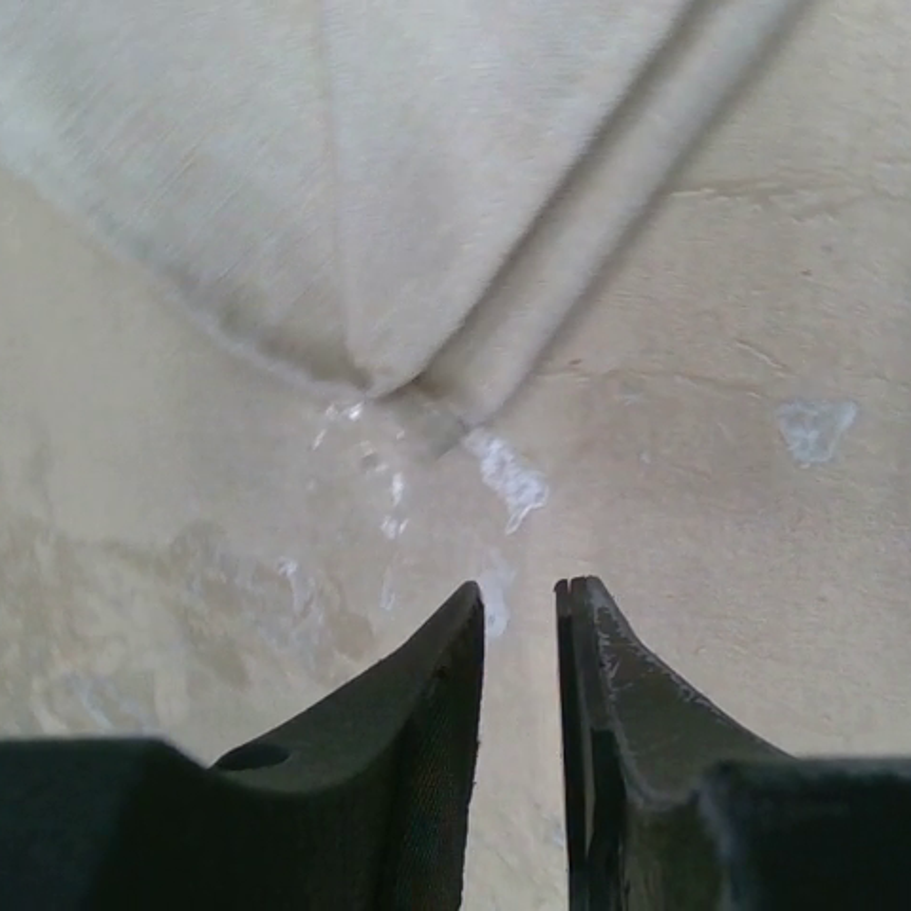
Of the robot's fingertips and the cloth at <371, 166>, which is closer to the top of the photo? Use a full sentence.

The cloth at <371, 166> is nearer the top of the photo than the robot's fingertips.

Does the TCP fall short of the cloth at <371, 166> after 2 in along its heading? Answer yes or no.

yes

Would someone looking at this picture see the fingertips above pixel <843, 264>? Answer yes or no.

No.

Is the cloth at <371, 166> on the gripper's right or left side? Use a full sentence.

The side of the gripper that the cloth at <371, 166> is on is the left.

